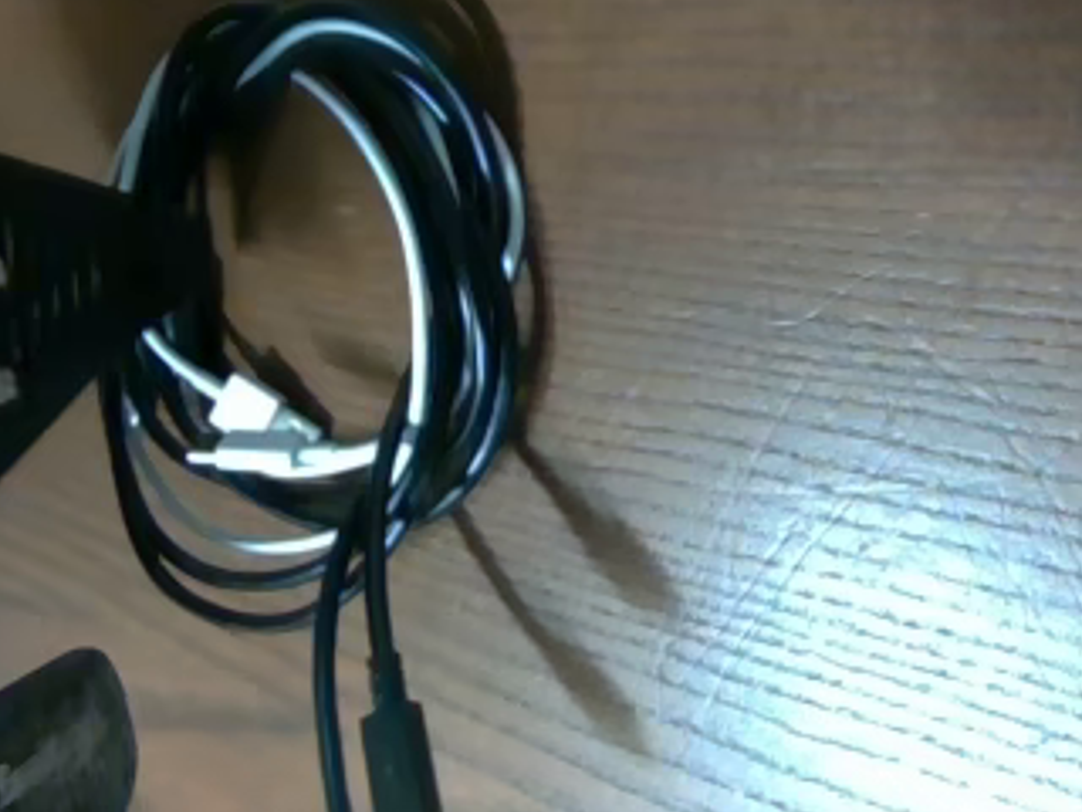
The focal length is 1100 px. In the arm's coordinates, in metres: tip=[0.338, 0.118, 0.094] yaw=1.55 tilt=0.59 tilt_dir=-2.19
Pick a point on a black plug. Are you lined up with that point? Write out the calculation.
Black plug: at (407, 742)
Spot straight below the gripper: (929, 499)
Gap right in the image ≈ -0.087 m
Gap up in the image ≈ -0.051 m
Image right, in the arm's axes = (cos(yaw), sin(yaw)) = (cos(1.55), sin(1.55)) = (0.021, 1.000)
Image up, in the arm's axes = (-sin(yaw), cos(yaw)) = (-1.000, 0.021)
Move = gap right × image right + gap up × image up = -0.087 × (0.021, 1.000) + (-0.051) × (-1.000, 0.021) = (0.049, -0.088) m
Goal = tip + move = (0.338, 0.118) + (0.049, -0.088) = (0.387, 0.030) m
Distance to move = √(0.049² + (-0.088)²) = 0.101 m
Lined up (within 0.02 m)? 0.101 ≥ 0.02, so no
